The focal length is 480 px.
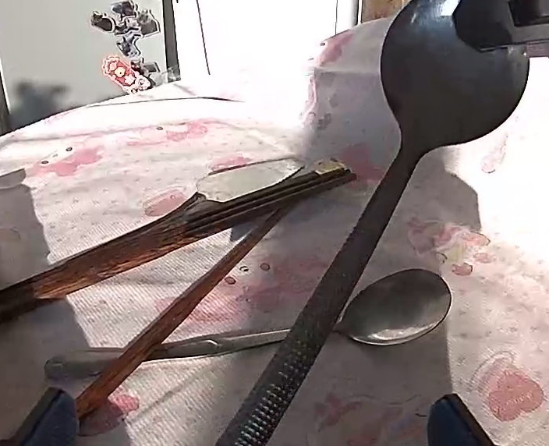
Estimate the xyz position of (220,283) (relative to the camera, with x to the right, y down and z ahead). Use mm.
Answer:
(-27, 30, 235)

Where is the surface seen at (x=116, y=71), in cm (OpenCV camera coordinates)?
(-31.6, -31.4, 90.6)

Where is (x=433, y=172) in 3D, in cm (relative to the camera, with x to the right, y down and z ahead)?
(11.1, -3.6, 32.1)

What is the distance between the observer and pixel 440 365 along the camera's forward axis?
0.20 m

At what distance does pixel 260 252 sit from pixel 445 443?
0.553ft

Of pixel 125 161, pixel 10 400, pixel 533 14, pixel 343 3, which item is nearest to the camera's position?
pixel 533 14

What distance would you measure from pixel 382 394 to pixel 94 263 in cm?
15.5

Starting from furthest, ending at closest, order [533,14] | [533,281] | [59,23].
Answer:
1. [59,23]
2. [533,281]
3. [533,14]

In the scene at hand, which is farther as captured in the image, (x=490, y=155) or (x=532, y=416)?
(x=490, y=155)

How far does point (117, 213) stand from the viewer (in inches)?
11.20

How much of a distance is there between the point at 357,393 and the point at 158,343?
8.7 cm

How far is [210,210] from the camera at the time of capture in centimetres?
27.3

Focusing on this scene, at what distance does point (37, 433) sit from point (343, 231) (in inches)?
8.42

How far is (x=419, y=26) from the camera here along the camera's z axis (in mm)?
140

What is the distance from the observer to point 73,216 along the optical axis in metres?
0.28

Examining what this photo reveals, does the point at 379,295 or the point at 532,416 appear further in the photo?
the point at 379,295

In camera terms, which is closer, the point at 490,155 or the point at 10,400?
the point at 10,400

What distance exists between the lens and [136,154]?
0.35m

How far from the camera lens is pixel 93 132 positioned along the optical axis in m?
0.39

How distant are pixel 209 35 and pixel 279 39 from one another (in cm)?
15.0

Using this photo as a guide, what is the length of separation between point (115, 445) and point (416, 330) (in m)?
0.13

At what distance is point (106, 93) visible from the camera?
0.91 metres

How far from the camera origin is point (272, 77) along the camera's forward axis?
1.555ft
